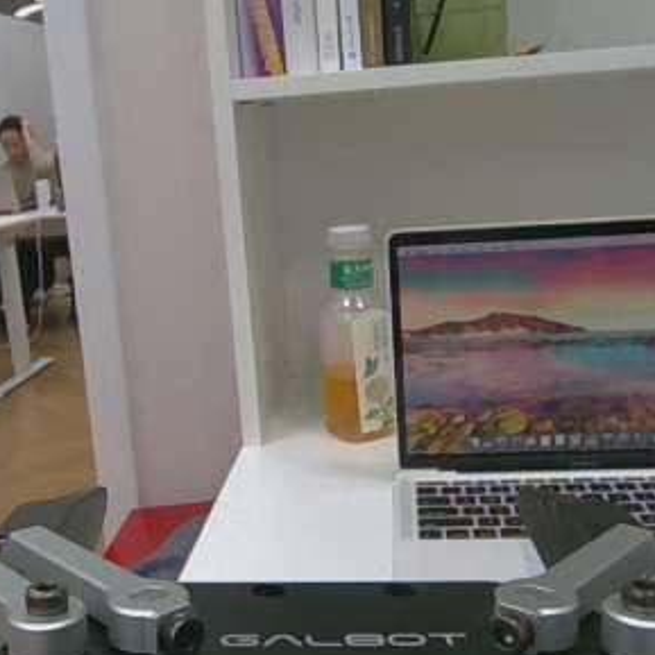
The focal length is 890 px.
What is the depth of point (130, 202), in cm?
108.9
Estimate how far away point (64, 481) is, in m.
2.75
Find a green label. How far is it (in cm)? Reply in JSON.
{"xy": [347, 270], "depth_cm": 83.4}
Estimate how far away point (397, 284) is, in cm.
70.2
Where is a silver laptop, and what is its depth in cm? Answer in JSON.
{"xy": [606, 356], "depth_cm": 69.6}
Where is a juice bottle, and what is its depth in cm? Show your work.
Location: (359, 395)
Edge pixels: (351, 225), (360, 440)
Size in pixels = sqrt((360 - 351)**2 + (440 - 225)**2) = 215 px
Physical size ~ 20.3 cm
Depth = focal length * physical size / size in pixels = 890 * 20.3 / 215 = 84.0 cm
